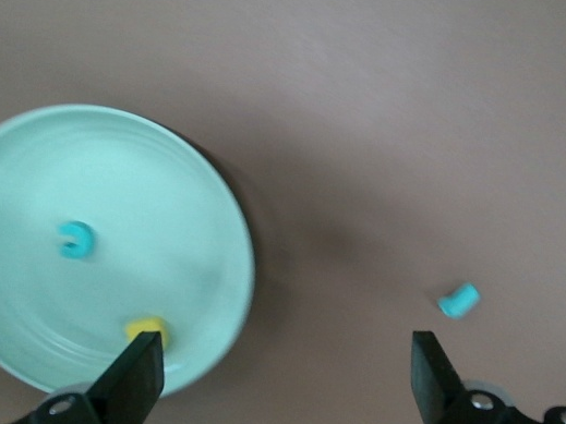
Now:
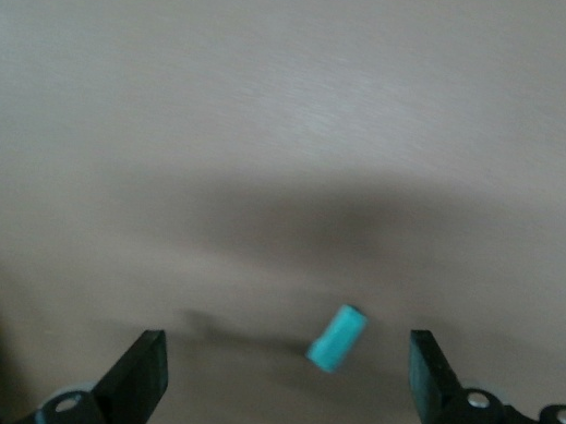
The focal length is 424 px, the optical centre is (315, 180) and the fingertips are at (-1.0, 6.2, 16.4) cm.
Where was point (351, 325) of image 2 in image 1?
[471, 295]
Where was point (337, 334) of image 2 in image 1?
[462, 298]
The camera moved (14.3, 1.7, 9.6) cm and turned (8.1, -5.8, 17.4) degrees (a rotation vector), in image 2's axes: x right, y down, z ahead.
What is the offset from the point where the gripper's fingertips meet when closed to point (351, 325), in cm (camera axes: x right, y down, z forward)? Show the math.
In image 1: (471, 295)
Lens distortion: small
Corrected for the turn = (471, 295) rotated by (-8.1, 5.8, -17.4) degrees = (569, 304)
Disparity in x = 569 - 351 = 218 px
Pixels from centre = 569 - 315 = 254 px
Depth = (focal length × move right - pixels from centre × move ahead) / disparity = (424 × 14.3 - 254 × 9.6) / 218 = (6063.2 - 2438.4) / 218 = 3624.8 / 218 = 16.6 cm
Right of the camera = (x - centre x) × depth / focal length = (351 - 315) × 16.6 / 424 = 1.4 cm
Down from the camera = (y - centre y) × depth / focal length = (325 - 180) × 16.6 / 424 = 5.7 cm
From the fingertips = (right, down, depth) - fingertips = (1.4, 5.7, 16.6) - (-1.0, 6.2, 16.4) = (2.4, -0.5, 0.2) cm
Is that point where the fingertips would close? maybe
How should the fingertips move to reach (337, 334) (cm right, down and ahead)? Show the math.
In image 1: (462, 298)
Lens distortion: small
Corrected for the turn = (462, 298) rotated by (-8.1, 5.8, -17.4) degrees = (561, 310)
Disparity in x = 561 - 337 = 224 px
Pixels from centre = 561 - 315 = 246 px
Depth = (focal length × move right - pixels from centre × move ahead) / disparity = (424 × 14.3 - 246 × 9.6) / 224 = (6063.2 - 2361.6) / 224 = 3701.6 / 224 = 16.5 cm
Right of the camera = (x - centre x) × depth / focal length = (337 - 315) × 16.5 / 424 = 0.9 cm
Down from the camera = (y - centre y) × depth / focal length = (334 - 180) × 16.5 / 424 = 6.0 cm
From the fingertips = (right, down, depth) - fingertips = (0.9, 6.0, 16.5) - (-1.0, 6.2, 16.4) = (1.9, -0.2, 0.1) cm
Is that point where the fingertips would close? yes
